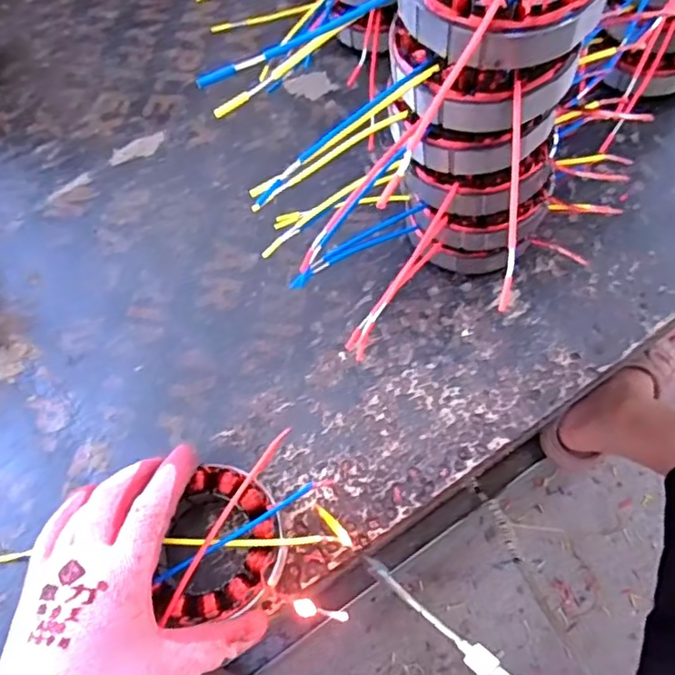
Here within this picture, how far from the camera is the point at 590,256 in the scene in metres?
0.413

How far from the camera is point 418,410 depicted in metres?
0.371

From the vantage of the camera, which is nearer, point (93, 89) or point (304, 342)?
point (304, 342)

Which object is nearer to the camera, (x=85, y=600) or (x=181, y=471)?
(x=85, y=600)

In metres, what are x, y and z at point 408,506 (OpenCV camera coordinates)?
(0.042, 0.101, 0.343)

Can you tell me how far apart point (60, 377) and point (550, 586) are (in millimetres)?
703

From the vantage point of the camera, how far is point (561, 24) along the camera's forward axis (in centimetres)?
25.0

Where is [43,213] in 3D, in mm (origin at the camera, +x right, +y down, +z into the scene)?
(-225, -91, 484)

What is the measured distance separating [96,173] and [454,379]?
0.325 m

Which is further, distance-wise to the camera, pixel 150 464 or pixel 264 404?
pixel 264 404

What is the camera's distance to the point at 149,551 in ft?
0.936

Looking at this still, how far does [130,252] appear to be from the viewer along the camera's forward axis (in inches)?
17.87

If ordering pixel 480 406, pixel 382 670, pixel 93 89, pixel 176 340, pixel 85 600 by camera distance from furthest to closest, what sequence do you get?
pixel 382 670, pixel 93 89, pixel 176 340, pixel 480 406, pixel 85 600

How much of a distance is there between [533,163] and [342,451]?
19.6cm

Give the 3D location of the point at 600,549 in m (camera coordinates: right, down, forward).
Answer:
(0.381, 0.308, 0.817)

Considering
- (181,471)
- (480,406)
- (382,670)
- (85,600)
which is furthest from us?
(382,670)

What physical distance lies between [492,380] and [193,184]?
0.886 feet

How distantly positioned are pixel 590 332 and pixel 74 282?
0.361 metres

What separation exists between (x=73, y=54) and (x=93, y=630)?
1.630 feet

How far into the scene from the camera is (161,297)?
43.3cm

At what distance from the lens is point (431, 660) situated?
77.9 centimetres

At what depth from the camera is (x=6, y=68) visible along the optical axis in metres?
0.562

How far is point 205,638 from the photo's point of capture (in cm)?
28.7
